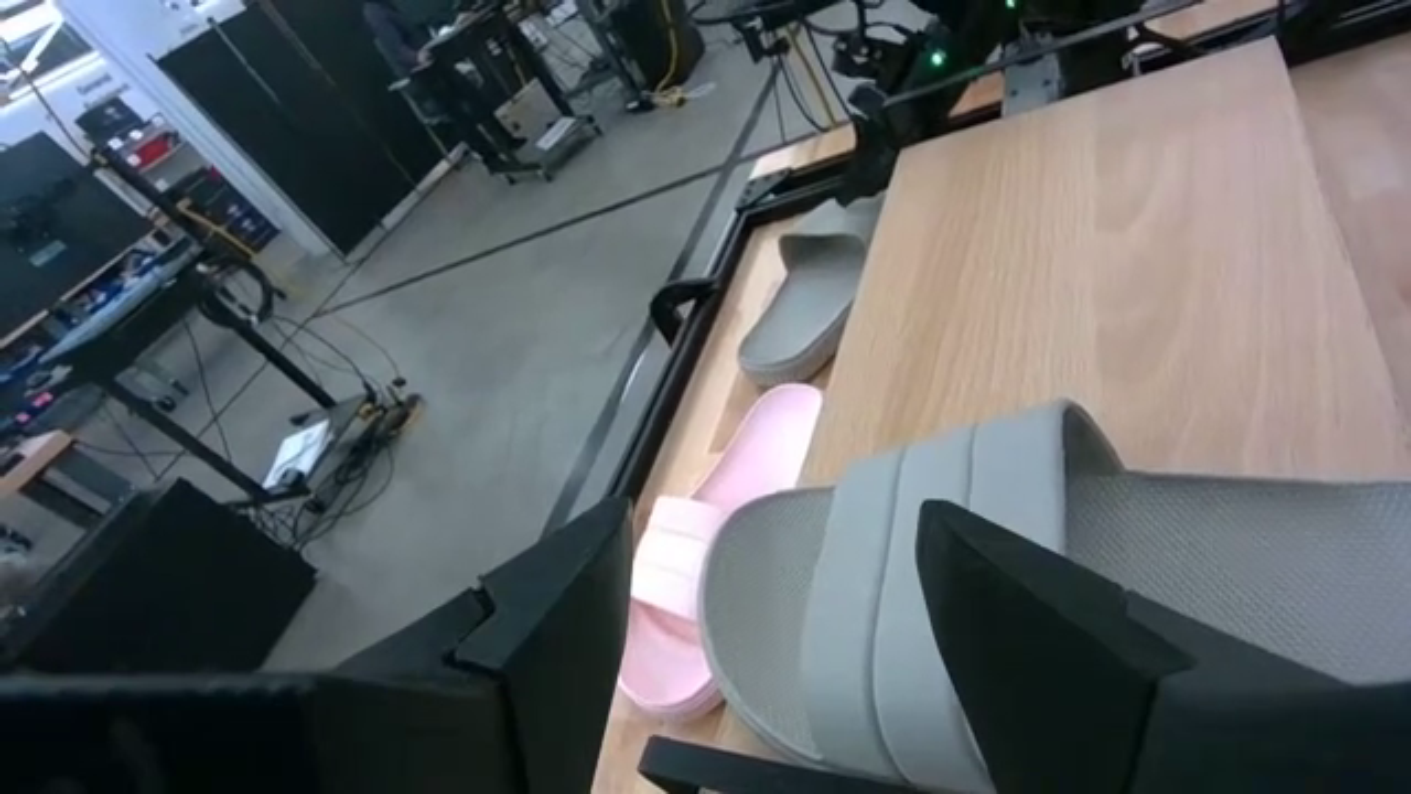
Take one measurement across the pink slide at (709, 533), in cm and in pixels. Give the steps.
Actual size ≈ 23.5 cm
Edges: (647, 710), (757, 402)
Apparent size = √((757 - 647)² + (710 - 402)²) = 327 px
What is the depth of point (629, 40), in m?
4.22
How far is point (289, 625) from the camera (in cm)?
242.9
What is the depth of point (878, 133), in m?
0.57
